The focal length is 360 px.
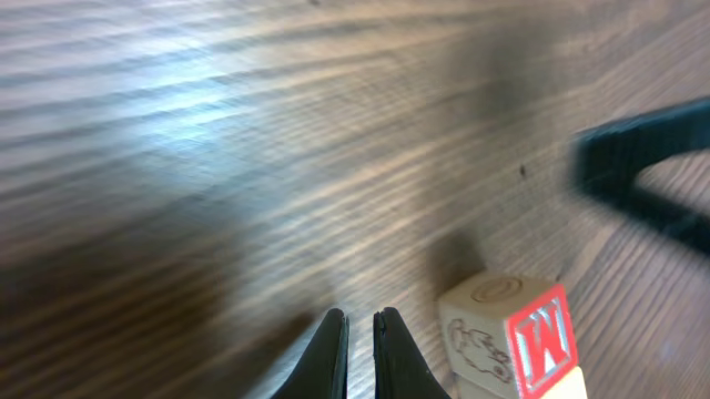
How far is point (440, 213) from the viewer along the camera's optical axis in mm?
132

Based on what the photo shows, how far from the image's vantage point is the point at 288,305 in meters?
0.10

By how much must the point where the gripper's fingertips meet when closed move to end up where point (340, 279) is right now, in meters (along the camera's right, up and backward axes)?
(-0.004, 0.009, -0.017)

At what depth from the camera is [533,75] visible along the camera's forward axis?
162 millimetres

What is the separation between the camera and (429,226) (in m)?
0.13

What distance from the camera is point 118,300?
0.08 m

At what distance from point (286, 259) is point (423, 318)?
0.181 feet

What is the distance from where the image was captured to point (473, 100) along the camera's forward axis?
0.14m

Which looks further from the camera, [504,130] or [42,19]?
[504,130]

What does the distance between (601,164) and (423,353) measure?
0.09 metres

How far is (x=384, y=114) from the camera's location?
0.400 feet

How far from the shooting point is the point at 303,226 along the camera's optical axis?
0.350ft

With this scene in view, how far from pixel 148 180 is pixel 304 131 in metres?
0.04

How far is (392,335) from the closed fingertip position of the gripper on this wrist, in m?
0.02

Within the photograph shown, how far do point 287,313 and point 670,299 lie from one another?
24.3 cm

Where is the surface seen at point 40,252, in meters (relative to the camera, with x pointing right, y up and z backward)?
(-0.069, -0.011, -0.078)

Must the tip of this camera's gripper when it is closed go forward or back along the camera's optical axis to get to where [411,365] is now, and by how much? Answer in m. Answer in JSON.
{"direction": "back", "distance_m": 0.031}

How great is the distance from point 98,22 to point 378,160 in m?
0.08

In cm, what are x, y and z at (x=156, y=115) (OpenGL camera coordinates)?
(-5.0, 2.1, -8.9)

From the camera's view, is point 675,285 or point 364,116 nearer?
point 364,116

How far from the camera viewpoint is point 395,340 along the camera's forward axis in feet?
0.24

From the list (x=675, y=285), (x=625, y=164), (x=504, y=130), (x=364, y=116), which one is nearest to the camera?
(x=625, y=164)

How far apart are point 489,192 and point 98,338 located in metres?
0.13

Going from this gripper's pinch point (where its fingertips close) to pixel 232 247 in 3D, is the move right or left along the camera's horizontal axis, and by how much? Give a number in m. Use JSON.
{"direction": "left", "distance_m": 0.032}

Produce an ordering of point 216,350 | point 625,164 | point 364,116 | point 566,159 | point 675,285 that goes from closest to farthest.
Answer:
point 625,164, point 216,350, point 364,116, point 566,159, point 675,285

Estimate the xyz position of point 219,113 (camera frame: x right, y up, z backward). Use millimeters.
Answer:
(-37, 23, -96)

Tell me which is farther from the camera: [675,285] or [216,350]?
[675,285]
